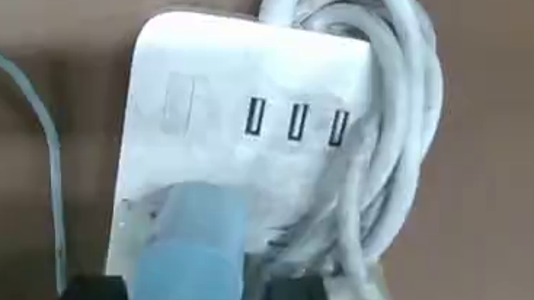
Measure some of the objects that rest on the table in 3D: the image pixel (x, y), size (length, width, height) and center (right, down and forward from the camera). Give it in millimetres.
1. white power strip: [262, 109], [86, 69, 44], [-15, -2, 191] mm

